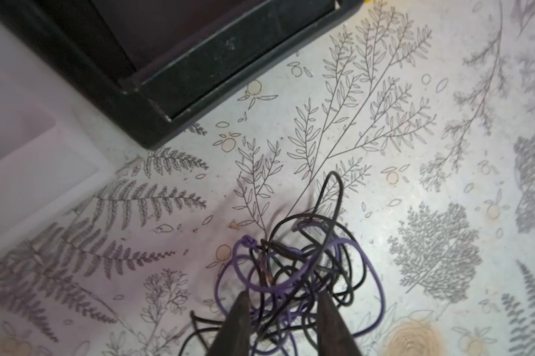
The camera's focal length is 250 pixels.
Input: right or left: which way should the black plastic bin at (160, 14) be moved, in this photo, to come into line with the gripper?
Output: Right.
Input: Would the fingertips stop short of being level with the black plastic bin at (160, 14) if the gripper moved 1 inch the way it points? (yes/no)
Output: Yes.
